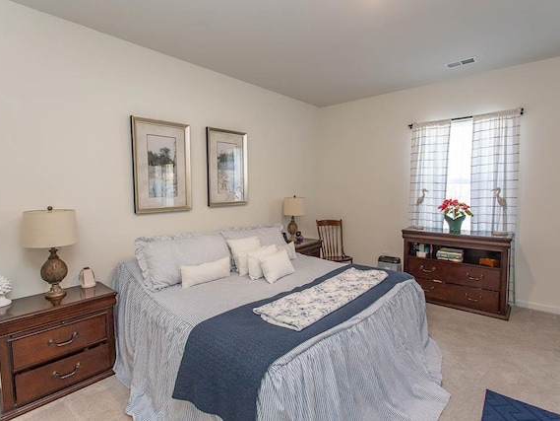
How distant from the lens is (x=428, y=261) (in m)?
3.79

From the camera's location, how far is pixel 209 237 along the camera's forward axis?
3030mm

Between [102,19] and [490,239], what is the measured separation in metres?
4.22

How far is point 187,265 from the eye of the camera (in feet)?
8.72

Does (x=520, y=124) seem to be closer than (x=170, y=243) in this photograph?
No

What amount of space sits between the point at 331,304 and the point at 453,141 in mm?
3048

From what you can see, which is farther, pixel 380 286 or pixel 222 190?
pixel 222 190

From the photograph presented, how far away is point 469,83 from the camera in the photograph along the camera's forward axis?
3.74m

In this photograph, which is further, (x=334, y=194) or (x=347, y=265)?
(x=334, y=194)

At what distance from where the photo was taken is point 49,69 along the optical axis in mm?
2412

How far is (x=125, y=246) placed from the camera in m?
2.90

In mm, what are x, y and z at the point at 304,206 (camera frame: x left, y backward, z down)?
(-351, -4351, -55)

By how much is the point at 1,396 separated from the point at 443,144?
485 centimetres

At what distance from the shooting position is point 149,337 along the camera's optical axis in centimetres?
214

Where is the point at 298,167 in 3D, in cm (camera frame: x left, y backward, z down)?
(-30, -489, -69)

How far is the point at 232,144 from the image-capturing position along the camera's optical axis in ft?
12.4

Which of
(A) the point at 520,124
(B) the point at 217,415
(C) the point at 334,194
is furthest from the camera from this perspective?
(C) the point at 334,194

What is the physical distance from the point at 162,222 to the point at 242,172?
1.22 m

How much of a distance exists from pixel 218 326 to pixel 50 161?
192 centimetres

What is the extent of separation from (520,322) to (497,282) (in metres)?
0.44

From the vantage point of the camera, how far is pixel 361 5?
2.26 m

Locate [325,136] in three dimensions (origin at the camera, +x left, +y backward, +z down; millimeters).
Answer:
(-762, -5138, -1239)

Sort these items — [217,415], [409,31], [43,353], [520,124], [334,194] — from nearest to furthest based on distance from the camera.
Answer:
1. [217,415]
2. [43,353]
3. [409,31]
4. [520,124]
5. [334,194]
